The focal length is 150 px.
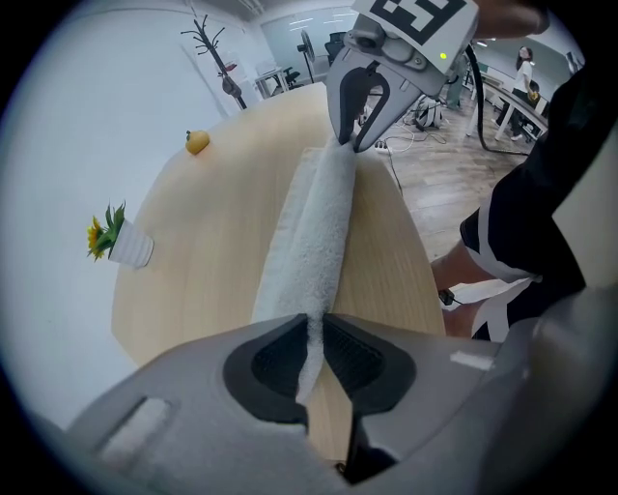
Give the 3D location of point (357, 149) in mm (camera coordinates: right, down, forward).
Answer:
(58, -117, 157)

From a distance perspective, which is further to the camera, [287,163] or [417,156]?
[417,156]

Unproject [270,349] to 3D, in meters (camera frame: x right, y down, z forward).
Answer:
(-0.020, 0.053, 0.062)

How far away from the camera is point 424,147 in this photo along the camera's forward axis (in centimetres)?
111.2

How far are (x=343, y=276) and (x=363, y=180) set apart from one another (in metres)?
0.13

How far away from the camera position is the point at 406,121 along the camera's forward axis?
1327 millimetres

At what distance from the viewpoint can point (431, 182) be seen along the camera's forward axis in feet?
3.15

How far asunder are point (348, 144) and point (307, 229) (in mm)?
128

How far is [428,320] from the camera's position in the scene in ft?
0.33

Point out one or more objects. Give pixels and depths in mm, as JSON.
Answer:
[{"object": "towel", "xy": [313, 241], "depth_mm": 138}]

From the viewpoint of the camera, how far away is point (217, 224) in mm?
212

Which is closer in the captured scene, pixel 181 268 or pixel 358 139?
pixel 358 139

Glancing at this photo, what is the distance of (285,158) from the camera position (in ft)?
0.76

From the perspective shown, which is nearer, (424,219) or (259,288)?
(259,288)

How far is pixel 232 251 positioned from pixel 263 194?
0.09 m

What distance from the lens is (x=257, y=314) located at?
14.2 centimetres

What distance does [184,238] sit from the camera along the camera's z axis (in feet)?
0.75

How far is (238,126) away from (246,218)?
0.48 metres
